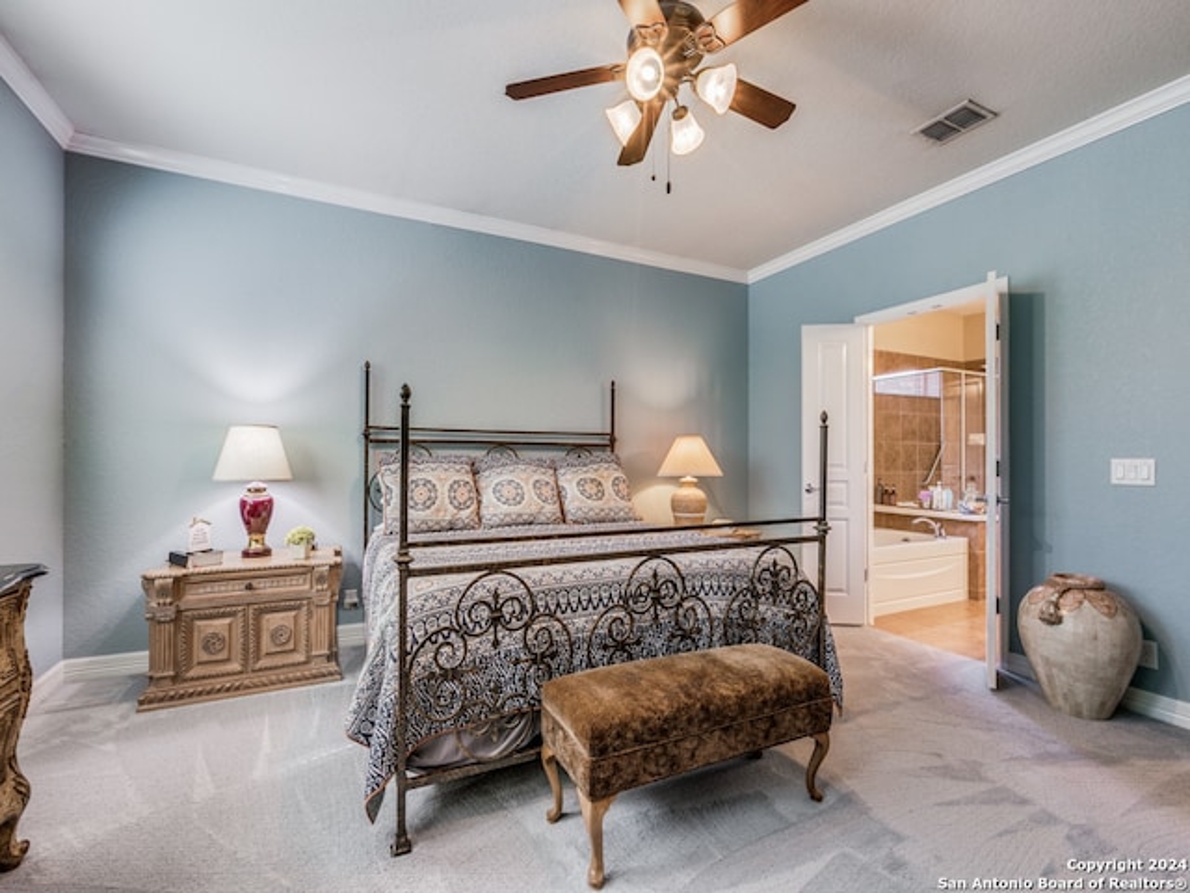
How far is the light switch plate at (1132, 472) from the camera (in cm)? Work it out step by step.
Edges: (1109, 472), (1155, 472)
Real size ≈ 22.0 cm
Size in the image = 1155 − 1109 = 46 px
Focal length ≈ 560 px
Depth = focal length × real size / size in the image = 560 × 22.0 / 46 = 267.8 cm
